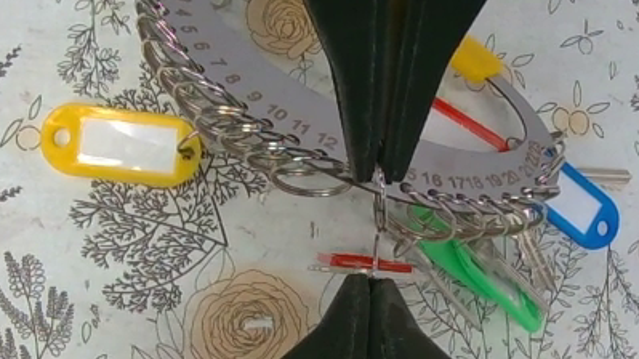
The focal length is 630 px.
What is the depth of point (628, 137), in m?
0.249
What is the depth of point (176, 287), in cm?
19.7
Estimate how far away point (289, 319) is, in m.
0.206
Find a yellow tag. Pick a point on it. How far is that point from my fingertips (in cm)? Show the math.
Where the fingertips would meet: pixel (371, 294), depth ≈ 14.9 cm
Yellow tag: pixel (96, 143), depth ≈ 18.7 cm
Ahead = object depth − fingertip depth = 18.7 − 14.9 = 3.8 cm
Right of the fingertips ≈ -8.2 cm
Down from the fingertips ≈ -4.0 cm
Total distance = √(ahead² + right² + down²) = √(3.8² + (-8.2)² + (-4.0)²) = 9.9 cm
